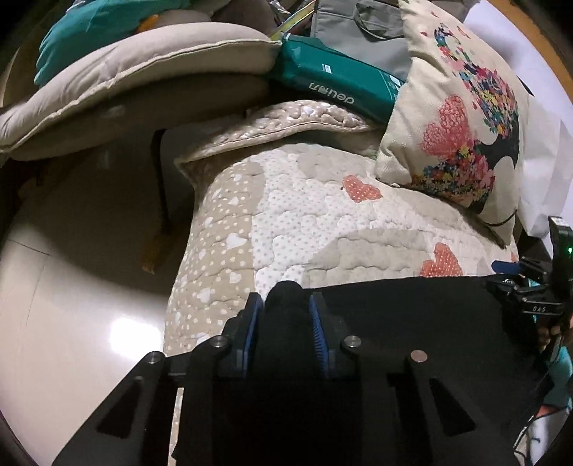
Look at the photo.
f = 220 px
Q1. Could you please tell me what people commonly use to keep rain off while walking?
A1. An umbrella

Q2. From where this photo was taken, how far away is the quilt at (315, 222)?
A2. 16.3 centimetres

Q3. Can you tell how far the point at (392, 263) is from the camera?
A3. 15.9 centimetres

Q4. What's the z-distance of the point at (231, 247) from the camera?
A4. 14.9 centimetres

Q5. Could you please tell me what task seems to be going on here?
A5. Possibly handling a dark cloth

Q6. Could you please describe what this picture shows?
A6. A dark cloth lies in front of a cream quilt with red hearts, with cushions, a floral fabric item and a green pack behind it, and a dark mechanical gripper at the right edge.

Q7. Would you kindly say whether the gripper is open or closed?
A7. Hard to tell from this view

